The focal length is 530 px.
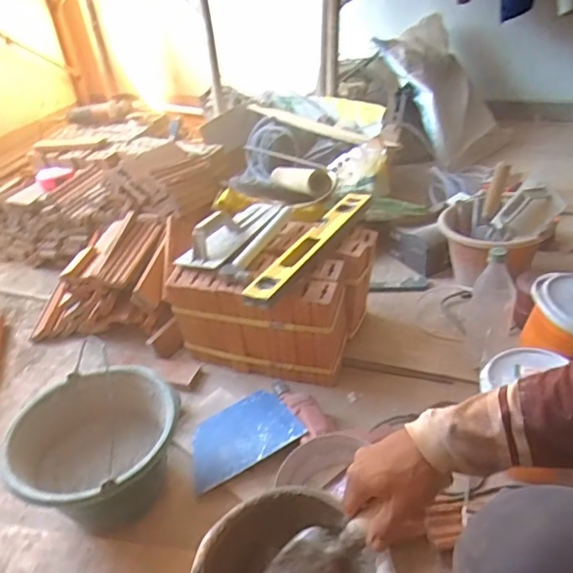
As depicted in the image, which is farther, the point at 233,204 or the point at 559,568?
the point at 233,204

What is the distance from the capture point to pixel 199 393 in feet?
3.675

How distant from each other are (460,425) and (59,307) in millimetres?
1064

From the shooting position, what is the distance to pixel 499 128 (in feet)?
6.433

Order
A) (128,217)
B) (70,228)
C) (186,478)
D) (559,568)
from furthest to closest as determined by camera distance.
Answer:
(70,228) → (128,217) → (186,478) → (559,568)

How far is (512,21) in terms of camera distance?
5.816ft

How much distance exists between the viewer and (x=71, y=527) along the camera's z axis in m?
0.875

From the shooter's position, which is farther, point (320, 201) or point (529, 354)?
point (320, 201)

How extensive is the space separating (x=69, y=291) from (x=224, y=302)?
445 millimetres

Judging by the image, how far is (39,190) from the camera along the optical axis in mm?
1545

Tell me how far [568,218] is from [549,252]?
20.7 cm

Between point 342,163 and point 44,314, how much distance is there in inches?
37.34

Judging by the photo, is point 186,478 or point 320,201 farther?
point 320,201

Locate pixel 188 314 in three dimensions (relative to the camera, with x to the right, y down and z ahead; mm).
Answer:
(-202, 58, 1088)

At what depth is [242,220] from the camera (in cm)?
114.6

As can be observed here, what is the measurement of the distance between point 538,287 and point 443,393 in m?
0.272

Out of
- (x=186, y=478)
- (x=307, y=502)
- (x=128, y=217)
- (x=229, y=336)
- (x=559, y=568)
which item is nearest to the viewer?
(x=559, y=568)

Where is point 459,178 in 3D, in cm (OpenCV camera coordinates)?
(54.0, -33.7, 164.6)

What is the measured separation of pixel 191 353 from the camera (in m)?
1.173

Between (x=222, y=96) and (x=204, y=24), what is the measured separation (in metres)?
0.269

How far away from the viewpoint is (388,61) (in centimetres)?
183.9

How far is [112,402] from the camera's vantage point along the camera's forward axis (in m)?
0.936

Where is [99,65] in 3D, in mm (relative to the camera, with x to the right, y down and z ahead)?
(-858, -1016, 2417)
